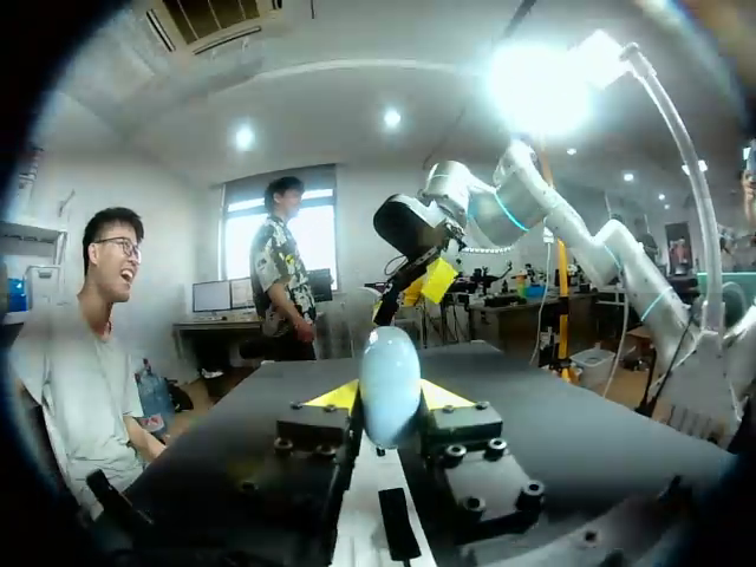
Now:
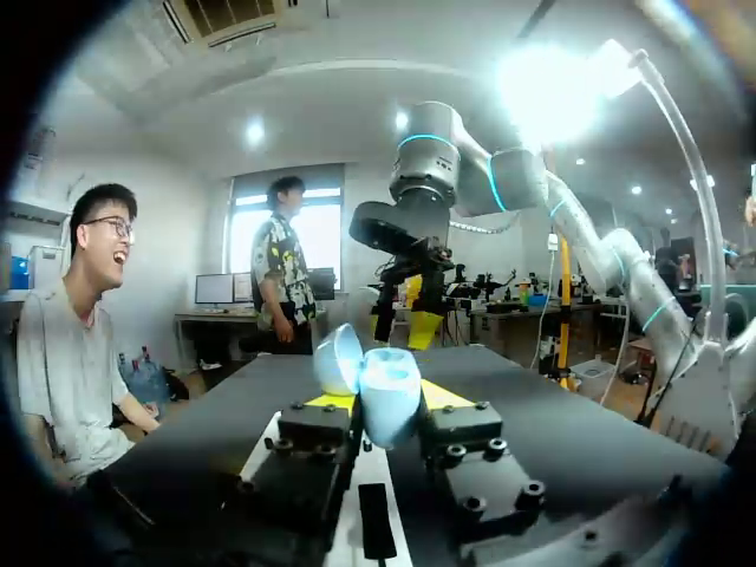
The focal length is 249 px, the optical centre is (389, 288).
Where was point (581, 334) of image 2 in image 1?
[580, 322]
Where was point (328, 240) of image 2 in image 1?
[323, 241]
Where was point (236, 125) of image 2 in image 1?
[225, 131]
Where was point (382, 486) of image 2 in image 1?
[400, 488]
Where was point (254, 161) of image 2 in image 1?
[244, 166]
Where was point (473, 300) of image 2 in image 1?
[470, 294]
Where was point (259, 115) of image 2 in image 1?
[248, 119]
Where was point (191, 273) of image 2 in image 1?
[188, 282]
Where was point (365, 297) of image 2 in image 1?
[364, 296]
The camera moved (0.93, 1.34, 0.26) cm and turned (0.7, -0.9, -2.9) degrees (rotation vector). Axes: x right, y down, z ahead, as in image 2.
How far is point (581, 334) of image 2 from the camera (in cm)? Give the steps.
In image 1: (580, 322)
Lens distortion: too large to triangulate
Depth ≈ 149.9 cm
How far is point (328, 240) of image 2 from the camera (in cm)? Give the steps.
In image 1: (323, 241)
Lens distortion: small
With the camera's turn undone = (323, 241) rotated by (-0.7, 0.9, 2.9) degrees = (330, 241)
Parallax in x = 330 − 328 = 2 px, too small to triangulate
Depth ≈ 285.8 cm
